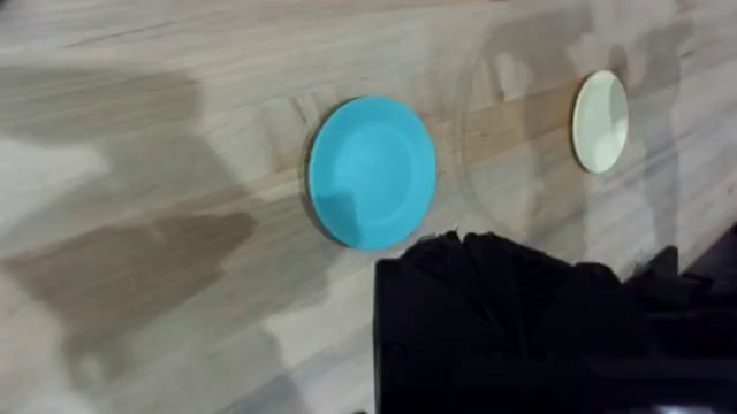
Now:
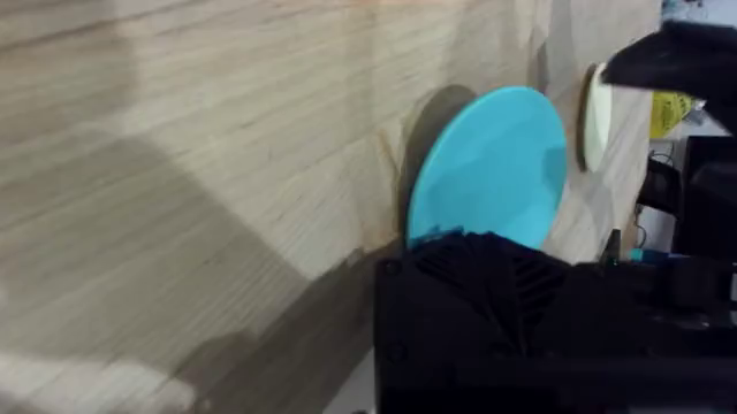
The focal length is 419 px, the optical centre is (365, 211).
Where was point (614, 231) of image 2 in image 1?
[669, 248]
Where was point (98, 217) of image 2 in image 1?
[113, 110]
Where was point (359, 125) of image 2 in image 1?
[273, 91]
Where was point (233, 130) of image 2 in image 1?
[183, 83]
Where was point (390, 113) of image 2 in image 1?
[302, 87]
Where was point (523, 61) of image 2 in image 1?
[463, 63]
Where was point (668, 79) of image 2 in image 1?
moved
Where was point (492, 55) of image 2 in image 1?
[417, 57]
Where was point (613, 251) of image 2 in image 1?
[664, 267]
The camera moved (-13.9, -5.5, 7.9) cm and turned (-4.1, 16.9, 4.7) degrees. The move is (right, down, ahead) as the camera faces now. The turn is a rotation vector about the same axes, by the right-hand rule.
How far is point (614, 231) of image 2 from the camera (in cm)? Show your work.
In image 1: (669, 248)
Lens distortion: small
With the camera's turn undone = (669, 248) rotated by (4.1, -16.9, -4.7) degrees = (510, 198)
Parallax in x = 510 - 614 = -104 px
Pixels from centre = 510 - 365 = 145 px
Depth = (focal length × move right - pixels from centre × move ahead) / parallax = (419 × (-13.9) - 145 × 7.9) / (-104) = (-5824.1 - 1145.5) / (-104) = -6969.6 / (-104) = 67.0 cm
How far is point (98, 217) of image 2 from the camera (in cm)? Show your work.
In image 1: (113, 110)
Lens distortion: small
With the camera's turn undone = (113, 110) rotated by (4.1, -16.9, -4.7) degrees = (-121, 77)
Parallax in x = -121 - 98 = -219 px
Pixels from centre = -121 - 365 = -486 px
Depth = (focal length × move right - pixels from centre × move ahead) / parallax = (419 × (-13.9) - (-486) × 7.9) / (-219) = (-5824.1 - (-3839.4)) / (-219) = -1984.7 / (-219) = 9.1 cm
